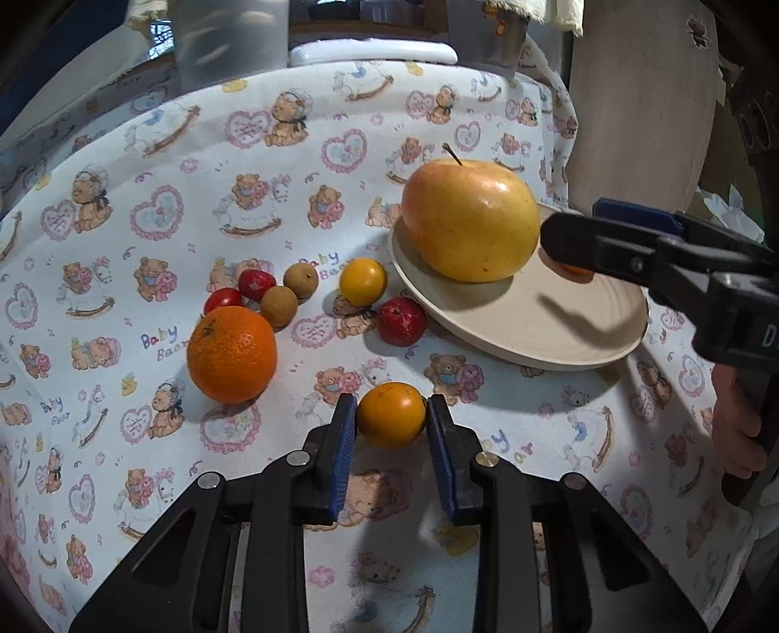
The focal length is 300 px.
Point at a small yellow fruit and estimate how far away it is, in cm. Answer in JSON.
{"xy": [362, 281], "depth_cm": 17.3}
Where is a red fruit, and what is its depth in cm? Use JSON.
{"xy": [401, 321], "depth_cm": 15.6}
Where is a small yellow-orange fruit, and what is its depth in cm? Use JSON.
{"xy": [390, 414], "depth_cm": 10.5}
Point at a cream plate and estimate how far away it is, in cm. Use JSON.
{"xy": [559, 321], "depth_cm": 17.3}
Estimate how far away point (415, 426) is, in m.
0.106
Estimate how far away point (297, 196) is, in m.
0.184
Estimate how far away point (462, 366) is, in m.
0.156
